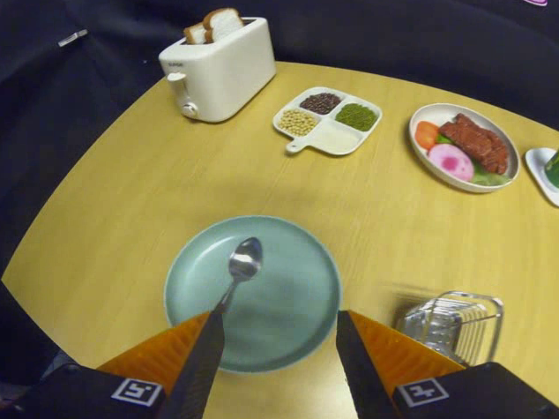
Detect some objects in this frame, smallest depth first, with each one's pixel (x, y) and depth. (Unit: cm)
- metal wire basket: [465, 327]; 25.8 cm
- teal plate: [276, 318]; 29.3 cm
- metal spoon: [246, 260]; 33.6 cm
- bread slice: [219, 24]; 39.9 cm
- white toaster: [212, 82]; 42.2 cm
- white divided dish: [329, 136]; 44.0 cm
- white bowl: [437, 114]; 45.3 cm

